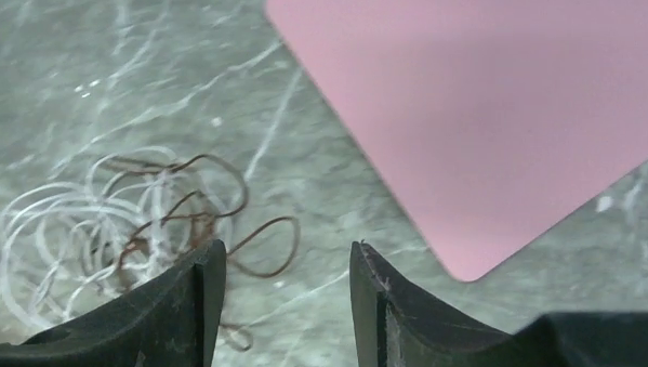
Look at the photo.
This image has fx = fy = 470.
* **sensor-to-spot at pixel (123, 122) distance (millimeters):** 295
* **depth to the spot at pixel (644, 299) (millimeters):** 282
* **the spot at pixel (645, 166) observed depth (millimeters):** 291
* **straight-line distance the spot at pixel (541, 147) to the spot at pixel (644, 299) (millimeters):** 108
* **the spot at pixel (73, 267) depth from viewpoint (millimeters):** 285
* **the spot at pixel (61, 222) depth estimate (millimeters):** 288
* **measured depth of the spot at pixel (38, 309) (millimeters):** 282
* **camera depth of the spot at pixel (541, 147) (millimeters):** 290
